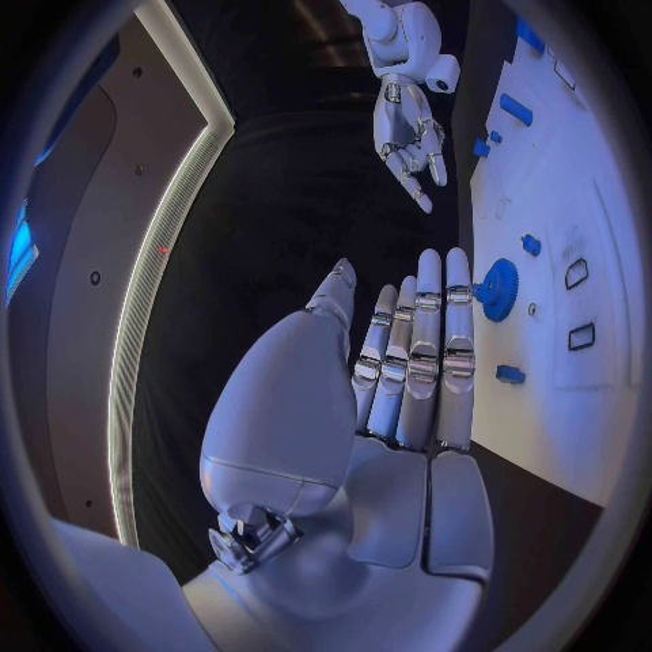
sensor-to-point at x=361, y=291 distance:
24.5 inches
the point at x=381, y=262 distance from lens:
24.6 inches
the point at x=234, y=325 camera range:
27.0 inches
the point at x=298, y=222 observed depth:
27.8 inches
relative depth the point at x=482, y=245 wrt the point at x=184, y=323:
-19.9 inches
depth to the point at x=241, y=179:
32.1 inches
